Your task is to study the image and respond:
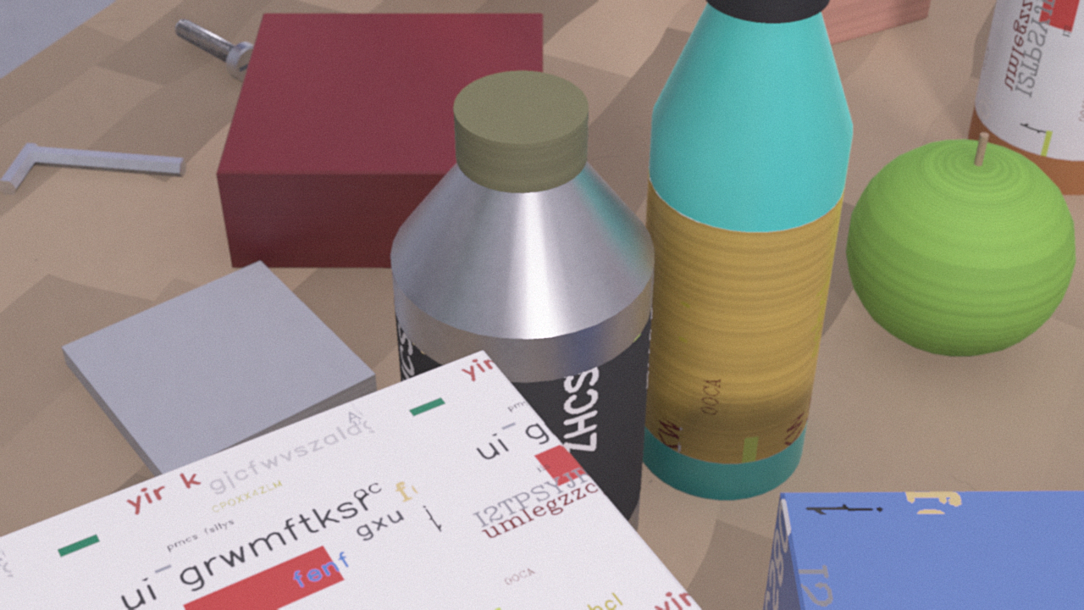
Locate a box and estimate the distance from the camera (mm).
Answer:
(352, 128), 496 mm

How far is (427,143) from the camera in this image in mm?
489

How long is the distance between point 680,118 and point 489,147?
5.7 centimetres

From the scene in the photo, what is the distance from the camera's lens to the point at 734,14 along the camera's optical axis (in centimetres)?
33.8

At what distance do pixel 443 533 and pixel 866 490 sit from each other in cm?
24.5

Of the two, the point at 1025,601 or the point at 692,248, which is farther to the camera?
the point at 692,248

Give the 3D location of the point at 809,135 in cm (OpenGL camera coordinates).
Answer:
(6.3, 4.0, -35.1)

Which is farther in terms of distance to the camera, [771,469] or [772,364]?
[771,469]

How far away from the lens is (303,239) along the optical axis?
1.622 ft

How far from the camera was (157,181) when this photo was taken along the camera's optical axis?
542mm

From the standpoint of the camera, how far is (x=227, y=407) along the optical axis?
0.441 m

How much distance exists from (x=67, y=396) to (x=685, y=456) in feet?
0.620

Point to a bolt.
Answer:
[217, 47]

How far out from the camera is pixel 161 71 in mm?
600

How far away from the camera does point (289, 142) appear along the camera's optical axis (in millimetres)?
490

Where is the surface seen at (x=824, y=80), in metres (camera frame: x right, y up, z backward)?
(0.066, 0.053, -0.350)

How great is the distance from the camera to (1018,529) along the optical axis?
332 millimetres

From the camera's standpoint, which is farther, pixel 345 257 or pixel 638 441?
pixel 345 257

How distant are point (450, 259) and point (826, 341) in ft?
0.581
